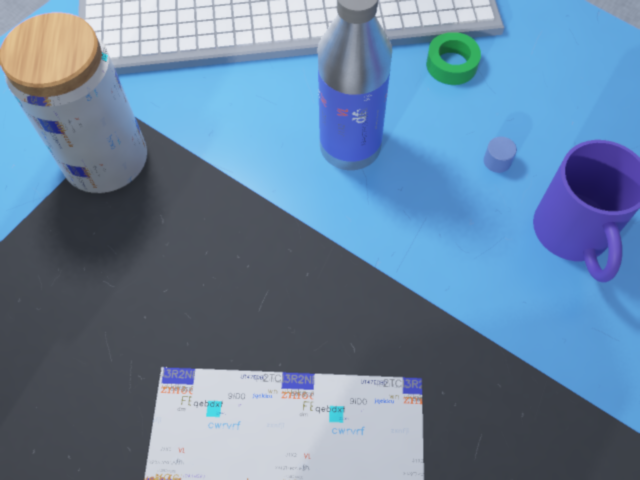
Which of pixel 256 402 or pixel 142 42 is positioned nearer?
pixel 256 402

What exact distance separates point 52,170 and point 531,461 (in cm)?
48.9

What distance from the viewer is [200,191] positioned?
2.082 ft

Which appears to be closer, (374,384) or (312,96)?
(374,384)

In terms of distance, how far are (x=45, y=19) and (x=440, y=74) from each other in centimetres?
36.2

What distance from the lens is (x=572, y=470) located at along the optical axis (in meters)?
0.520

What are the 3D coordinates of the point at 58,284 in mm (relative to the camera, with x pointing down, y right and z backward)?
(38, -225, -594)

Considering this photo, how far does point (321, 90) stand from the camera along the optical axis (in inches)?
22.28

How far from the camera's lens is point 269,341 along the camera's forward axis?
569 mm

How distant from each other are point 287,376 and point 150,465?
0.124m

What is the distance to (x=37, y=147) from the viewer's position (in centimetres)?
65.9

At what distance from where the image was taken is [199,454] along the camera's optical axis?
52.9 cm

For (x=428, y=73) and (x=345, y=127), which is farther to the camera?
(x=428, y=73)

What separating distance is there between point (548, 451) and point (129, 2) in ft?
1.923

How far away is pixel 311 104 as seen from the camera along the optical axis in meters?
0.678

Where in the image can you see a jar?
[74, 100]

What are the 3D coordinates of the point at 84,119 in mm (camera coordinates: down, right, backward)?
(-94, -184, -538)

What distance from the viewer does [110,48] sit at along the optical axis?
2.269ft
